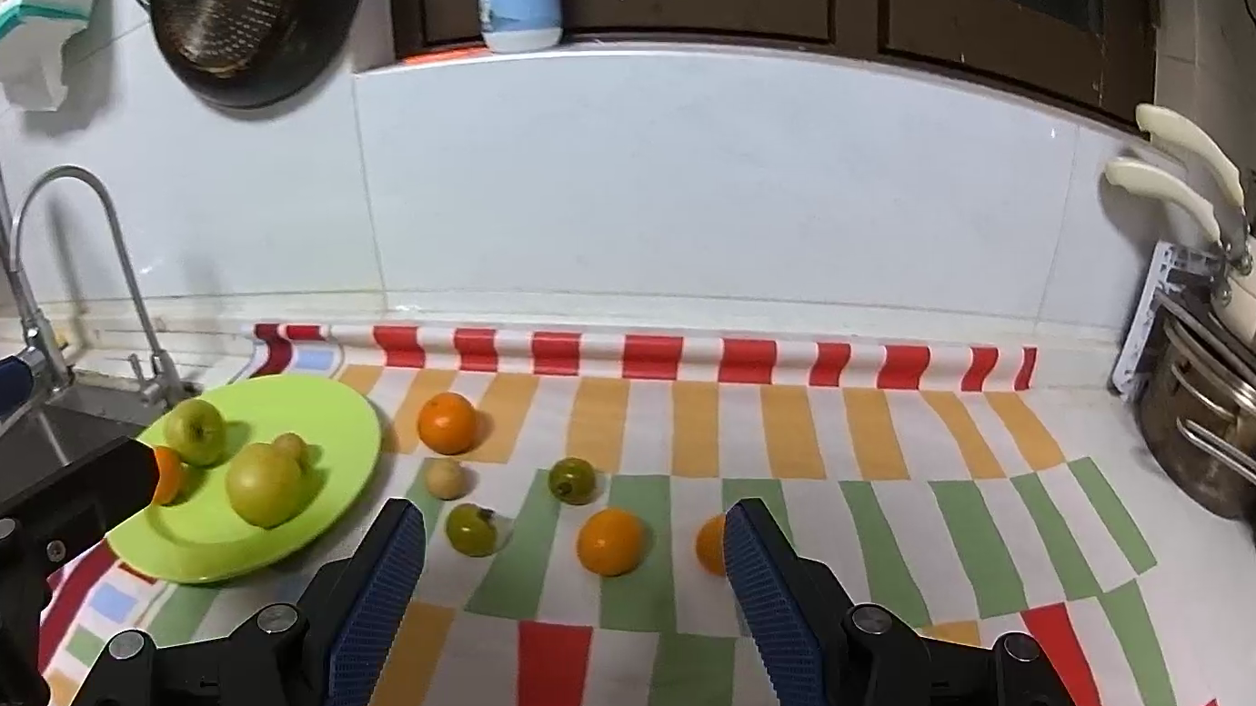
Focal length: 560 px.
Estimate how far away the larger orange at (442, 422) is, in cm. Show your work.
Real span ≈ 3.9 cm
Edge pixels: (419, 418), (476, 428)
Span in pixels = sqrt((476 - 419)^2 + (428 - 418)^2) = 58 px
Depth = focal length * real span / span in pixels = 560 * 3.9 / 58 = 37.7 cm
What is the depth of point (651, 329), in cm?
42.5
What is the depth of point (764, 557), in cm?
9.3
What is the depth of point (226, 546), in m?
0.28
